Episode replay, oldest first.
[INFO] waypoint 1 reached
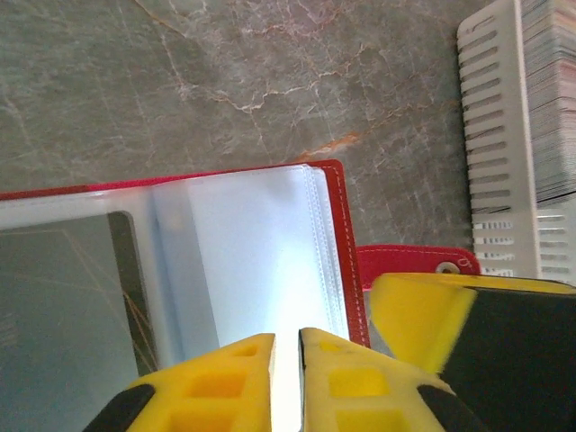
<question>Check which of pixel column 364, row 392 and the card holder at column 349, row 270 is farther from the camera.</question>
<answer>The card holder at column 349, row 270</answer>
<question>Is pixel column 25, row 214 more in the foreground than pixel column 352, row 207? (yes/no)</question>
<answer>Yes</answer>
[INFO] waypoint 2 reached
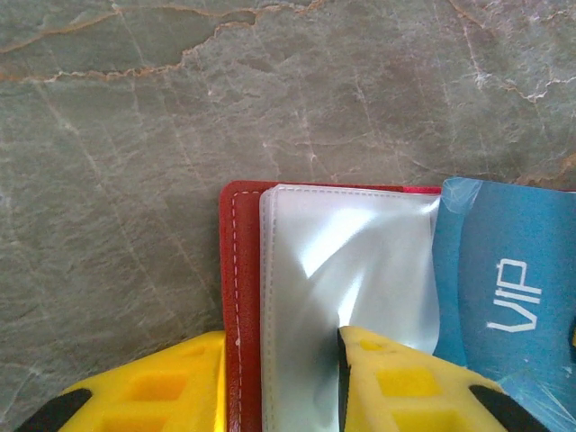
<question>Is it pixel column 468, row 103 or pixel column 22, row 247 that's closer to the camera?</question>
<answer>Pixel column 22, row 247</answer>
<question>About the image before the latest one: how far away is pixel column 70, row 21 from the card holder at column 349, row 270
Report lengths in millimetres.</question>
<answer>132 mm</answer>
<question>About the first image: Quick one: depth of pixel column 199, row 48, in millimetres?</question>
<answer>129 mm</answer>
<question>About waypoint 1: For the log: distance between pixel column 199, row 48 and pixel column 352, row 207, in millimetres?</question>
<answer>96 mm</answer>
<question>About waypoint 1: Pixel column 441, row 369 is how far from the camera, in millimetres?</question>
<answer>102 mm</answer>
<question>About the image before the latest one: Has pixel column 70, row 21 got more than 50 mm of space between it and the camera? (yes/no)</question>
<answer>Yes</answer>
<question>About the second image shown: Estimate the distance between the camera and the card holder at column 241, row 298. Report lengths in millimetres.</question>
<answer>89 mm</answer>
